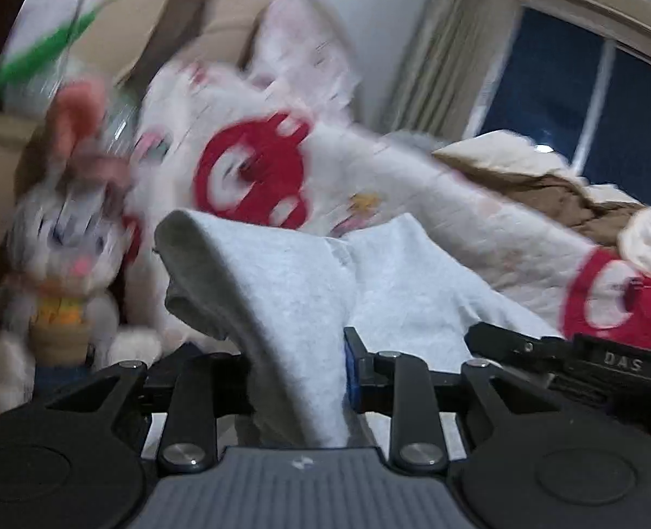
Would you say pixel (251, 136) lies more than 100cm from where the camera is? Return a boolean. False
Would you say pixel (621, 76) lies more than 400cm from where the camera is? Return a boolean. False
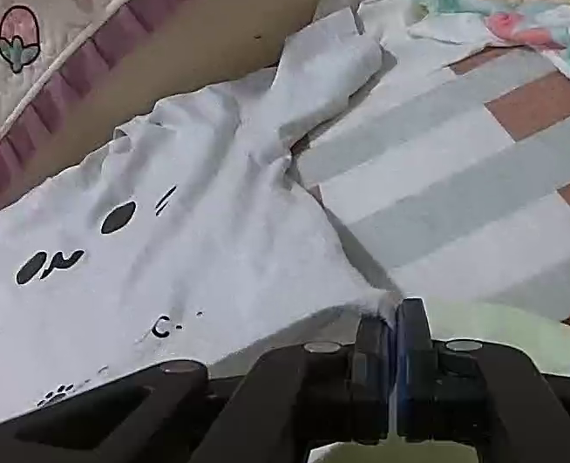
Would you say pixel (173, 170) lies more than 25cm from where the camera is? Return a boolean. True
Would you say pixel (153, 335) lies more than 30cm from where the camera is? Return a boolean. True
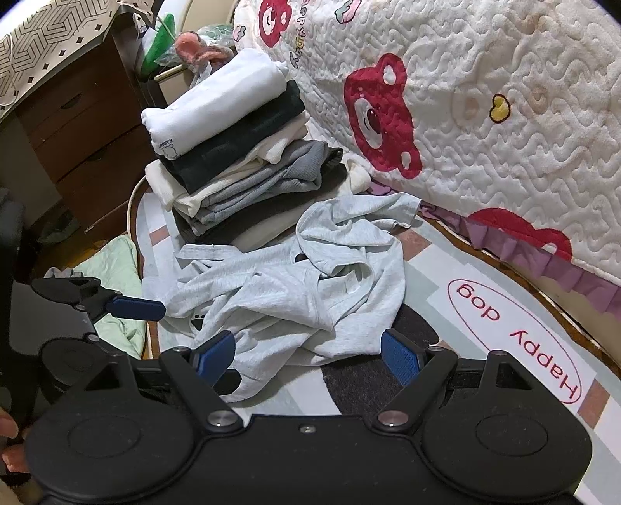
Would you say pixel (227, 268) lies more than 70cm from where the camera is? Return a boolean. False
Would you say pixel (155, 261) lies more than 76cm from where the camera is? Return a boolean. False
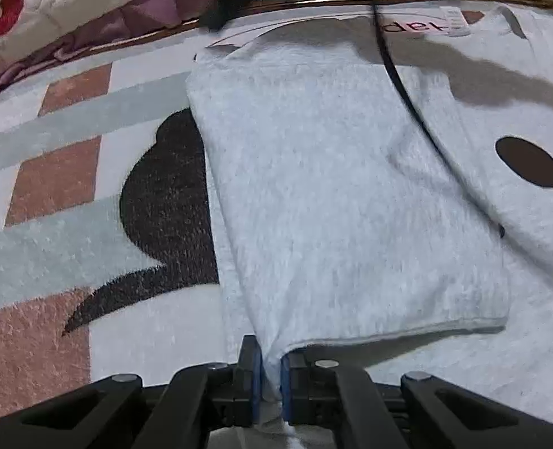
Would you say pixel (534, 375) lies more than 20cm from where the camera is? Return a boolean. False
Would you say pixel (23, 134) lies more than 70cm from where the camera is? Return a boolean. False
